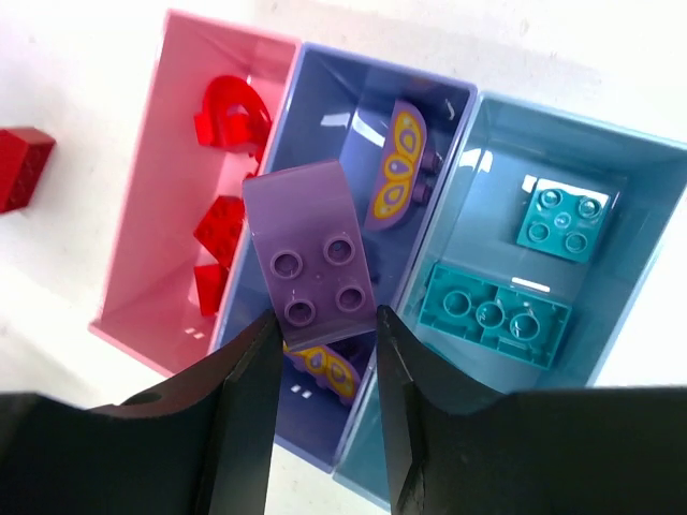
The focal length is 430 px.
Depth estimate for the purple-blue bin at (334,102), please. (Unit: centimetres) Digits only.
20.9

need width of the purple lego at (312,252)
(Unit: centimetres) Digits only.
3.0

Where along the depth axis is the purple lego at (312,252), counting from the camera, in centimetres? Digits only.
12.3

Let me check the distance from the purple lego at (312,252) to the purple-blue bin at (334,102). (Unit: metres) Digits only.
0.114

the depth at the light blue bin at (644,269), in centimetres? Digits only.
13.7

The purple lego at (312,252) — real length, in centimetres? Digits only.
5.6

